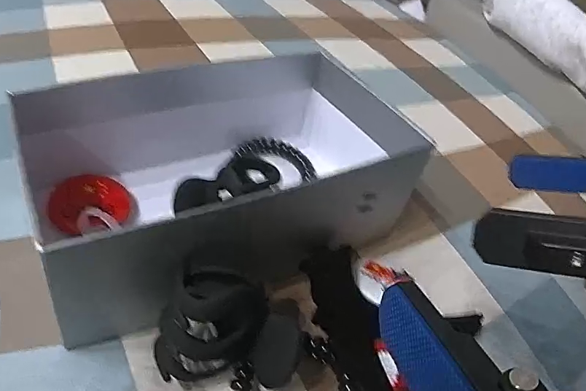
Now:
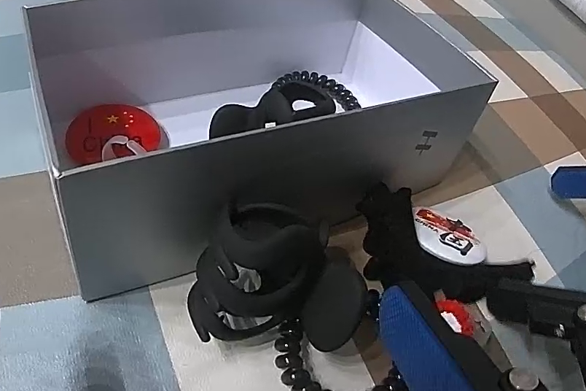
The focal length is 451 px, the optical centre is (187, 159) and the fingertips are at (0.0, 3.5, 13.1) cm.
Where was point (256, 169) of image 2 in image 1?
[209, 239]
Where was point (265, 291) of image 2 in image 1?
[218, 339]
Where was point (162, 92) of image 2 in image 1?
[134, 161]
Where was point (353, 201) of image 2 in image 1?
[297, 260]
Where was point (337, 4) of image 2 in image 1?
[293, 76]
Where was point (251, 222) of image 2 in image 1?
[202, 283]
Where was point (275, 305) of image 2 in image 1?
[223, 352]
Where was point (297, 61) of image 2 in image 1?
[257, 128]
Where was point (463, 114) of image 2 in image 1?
[403, 175]
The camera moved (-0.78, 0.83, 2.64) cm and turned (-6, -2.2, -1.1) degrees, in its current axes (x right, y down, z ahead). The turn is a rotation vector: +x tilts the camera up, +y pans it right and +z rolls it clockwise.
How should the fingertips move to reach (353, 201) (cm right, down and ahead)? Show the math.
In image 1: (297, 260)
Lens distortion: too large to triangulate
Estimated depth ≈ 17.0 cm
Right of the camera ≈ 6.6 cm
Down from the camera ≈ 1.7 cm
Offset = (right, down, depth) - fingertips = (6.6, 1.7, 17.0) - (0.0, 3.5, 13.1) = (6.6, -1.8, 3.9) cm
Would the fingertips close on that exact spot? no
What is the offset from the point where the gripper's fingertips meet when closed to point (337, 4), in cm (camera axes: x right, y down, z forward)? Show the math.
In image 1: (293, 76)
Lens distortion: too large to triangulate
Estimated depth ≈ 22.2 cm
Right of the camera ≈ 8.0 cm
Down from the camera ≈ -8.3 cm
Offset = (right, down, depth) - fingertips = (8.0, -8.3, 22.2) - (0.0, 3.5, 13.1) = (8.0, -11.8, 9.1) cm
Would the fingertips close on that exact spot? no
